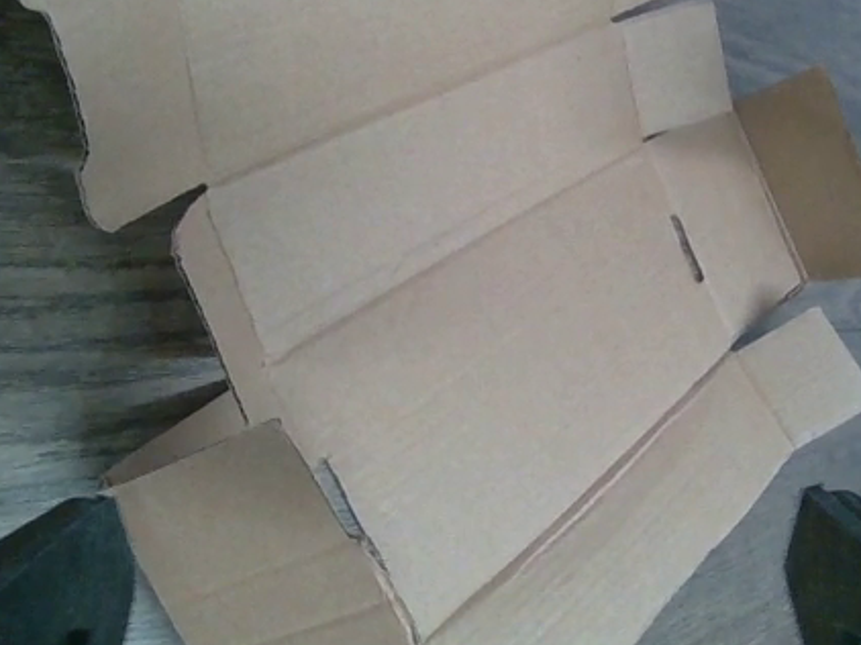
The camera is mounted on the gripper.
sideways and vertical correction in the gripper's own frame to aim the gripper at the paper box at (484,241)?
right 9 mm; down 36 mm
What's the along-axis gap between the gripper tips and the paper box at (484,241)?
167 mm
